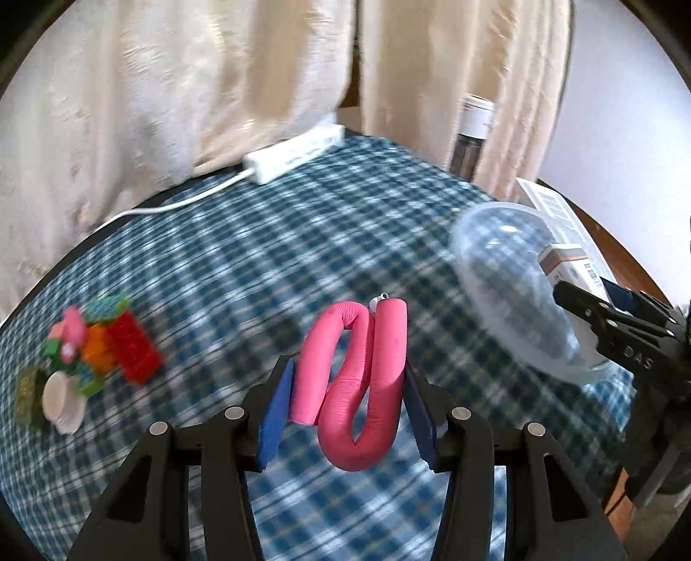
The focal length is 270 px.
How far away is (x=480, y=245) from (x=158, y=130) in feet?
1.37

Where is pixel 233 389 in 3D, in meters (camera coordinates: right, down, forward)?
(-0.080, 0.068, 0.168)

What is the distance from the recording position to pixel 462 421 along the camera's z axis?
0.07 m

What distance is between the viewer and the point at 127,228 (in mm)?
291

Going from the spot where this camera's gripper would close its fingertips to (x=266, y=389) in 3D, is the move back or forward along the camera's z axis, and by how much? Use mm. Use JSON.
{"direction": "back", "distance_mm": 39}

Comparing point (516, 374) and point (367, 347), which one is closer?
point (367, 347)

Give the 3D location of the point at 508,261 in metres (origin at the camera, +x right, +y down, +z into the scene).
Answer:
(0.178, -0.035, 0.253)

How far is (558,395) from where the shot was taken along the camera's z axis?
0.515 ft

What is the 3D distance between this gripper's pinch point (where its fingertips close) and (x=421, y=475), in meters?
0.09

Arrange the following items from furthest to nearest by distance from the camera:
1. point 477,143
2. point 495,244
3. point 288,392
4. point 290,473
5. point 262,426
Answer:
point 477,143 > point 495,244 > point 290,473 > point 288,392 > point 262,426

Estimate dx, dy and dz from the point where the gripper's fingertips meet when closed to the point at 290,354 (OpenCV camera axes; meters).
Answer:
(-0.040, 0.009, 0.056)

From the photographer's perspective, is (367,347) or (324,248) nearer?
(367,347)

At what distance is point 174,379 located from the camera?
167 millimetres

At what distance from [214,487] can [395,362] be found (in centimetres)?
8.3

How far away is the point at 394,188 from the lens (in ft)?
1.09

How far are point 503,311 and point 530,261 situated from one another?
97 millimetres

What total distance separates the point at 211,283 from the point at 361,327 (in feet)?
0.57

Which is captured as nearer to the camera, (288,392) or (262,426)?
(262,426)

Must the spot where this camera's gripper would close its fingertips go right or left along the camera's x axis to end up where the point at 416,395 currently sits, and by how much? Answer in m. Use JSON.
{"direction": "right", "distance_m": 0.026}

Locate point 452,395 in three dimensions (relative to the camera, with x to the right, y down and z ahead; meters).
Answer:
(0.075, 0.072, 0.167)

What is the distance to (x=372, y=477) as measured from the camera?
0.14 metres

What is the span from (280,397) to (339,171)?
34.2cm

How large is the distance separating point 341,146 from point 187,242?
296 millimetres

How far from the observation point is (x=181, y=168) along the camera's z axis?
303 mm

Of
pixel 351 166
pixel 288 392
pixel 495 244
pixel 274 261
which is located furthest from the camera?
pixel 351 166

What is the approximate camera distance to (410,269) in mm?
239

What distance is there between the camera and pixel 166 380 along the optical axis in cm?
16.6
